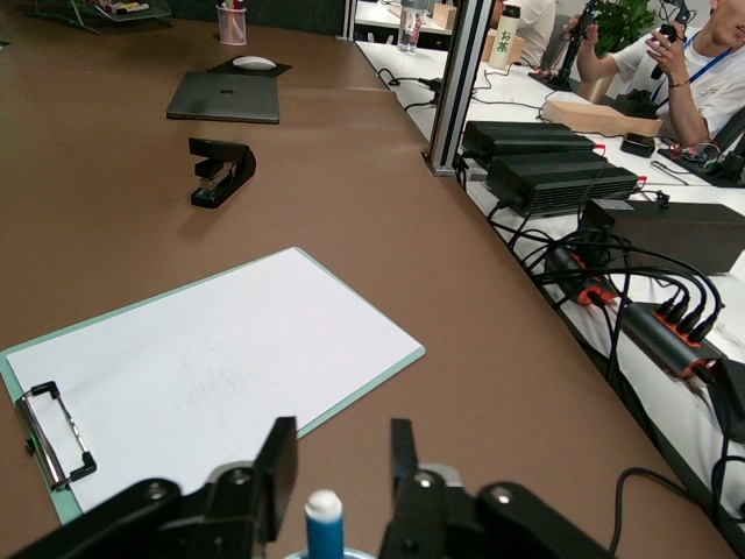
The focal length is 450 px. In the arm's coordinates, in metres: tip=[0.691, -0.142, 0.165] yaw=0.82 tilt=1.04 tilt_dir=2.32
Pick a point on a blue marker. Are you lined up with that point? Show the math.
Blue marker: pixel (325, 524)
Spot straight below the gripper: (339, 493)
Error right in the picture ≈ -0.005 m
Error up in the picture ≈ -0.011 m
Picture right, in the arm's axes = (cos(yaw), sin(yaw)) = (cos(0.82), sin(0.82)) = (0.682, 0.731)
Picture up, in the arm's axes = (-sin(yaw), cos(yaw)) = (-0.731, 0.682)
Move = error right * picture right + error up * picture up = -0.005 * (0.682, 0.731) + (-0.011) * (-0.731, 0.682) = (0.005, -0.011) m
Target = tip + move = (0.691, -0.142) + (0.005, -0.011) = (0.696, -0.153) m
Distance to move = sqrt(0.005^2 + (-0.011)^2) = 0.012 m
Lined up (within 0.02 m)? 0.012 < 0.02, so yes
